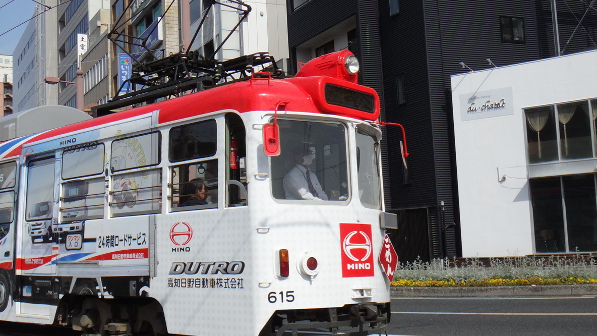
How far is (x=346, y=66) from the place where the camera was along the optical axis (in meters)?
8.10

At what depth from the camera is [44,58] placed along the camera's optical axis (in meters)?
68.5

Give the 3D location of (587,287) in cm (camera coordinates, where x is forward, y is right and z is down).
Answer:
(1403, 573, 237)

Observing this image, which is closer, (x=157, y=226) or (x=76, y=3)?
(x=157, y=226)

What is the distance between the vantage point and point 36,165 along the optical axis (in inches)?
379

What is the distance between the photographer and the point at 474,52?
26217mm

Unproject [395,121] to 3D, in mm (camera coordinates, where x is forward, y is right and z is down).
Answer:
(26586, 3687, -1792)

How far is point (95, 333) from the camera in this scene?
881cm

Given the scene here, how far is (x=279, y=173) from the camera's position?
7.06 meters

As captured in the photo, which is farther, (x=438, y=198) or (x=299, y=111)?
(x=438, y=198)

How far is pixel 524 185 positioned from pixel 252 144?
18135 mm

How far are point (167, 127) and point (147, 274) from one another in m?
1.67

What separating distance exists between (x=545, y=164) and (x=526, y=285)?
8838 mm

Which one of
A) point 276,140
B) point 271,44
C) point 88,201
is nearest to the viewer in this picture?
point 276,140

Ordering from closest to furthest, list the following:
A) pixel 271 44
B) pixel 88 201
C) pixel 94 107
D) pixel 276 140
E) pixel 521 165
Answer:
pixel 276 140, pixel 88 201, pixel 94 107, pixel 521 165, pixel 271 44

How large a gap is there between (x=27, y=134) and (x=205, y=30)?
25.5 meters

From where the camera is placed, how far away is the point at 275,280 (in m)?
6.81

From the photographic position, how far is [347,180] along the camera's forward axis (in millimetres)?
7571

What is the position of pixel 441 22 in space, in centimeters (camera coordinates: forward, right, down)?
(2564, 528, -538)

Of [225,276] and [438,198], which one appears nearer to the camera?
[225,276]

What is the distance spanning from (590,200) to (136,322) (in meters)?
18.0

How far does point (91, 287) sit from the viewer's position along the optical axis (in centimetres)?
837

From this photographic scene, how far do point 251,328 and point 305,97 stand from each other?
2.47m
